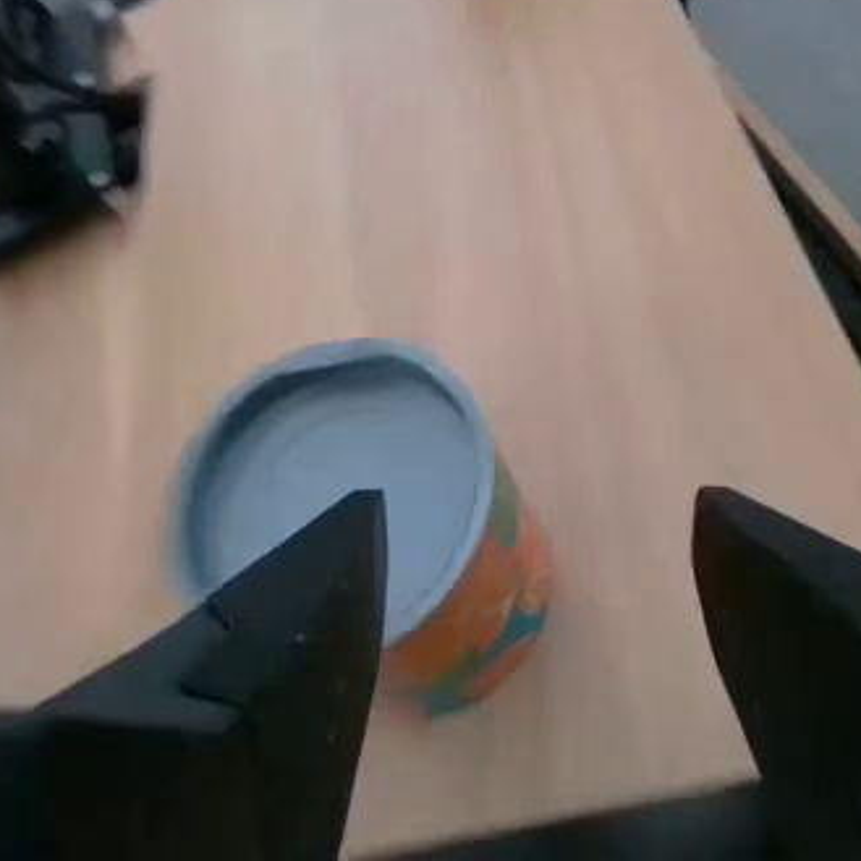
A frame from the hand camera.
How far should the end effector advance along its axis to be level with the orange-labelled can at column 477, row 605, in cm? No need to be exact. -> Approximately 3 cm.
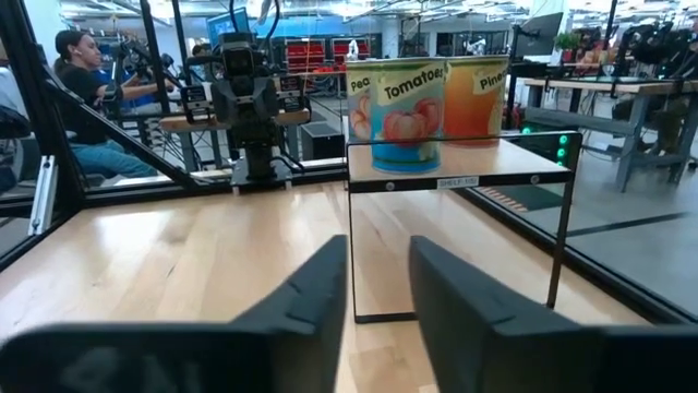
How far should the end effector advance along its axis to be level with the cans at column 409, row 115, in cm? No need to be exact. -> Approximately 21 cm.
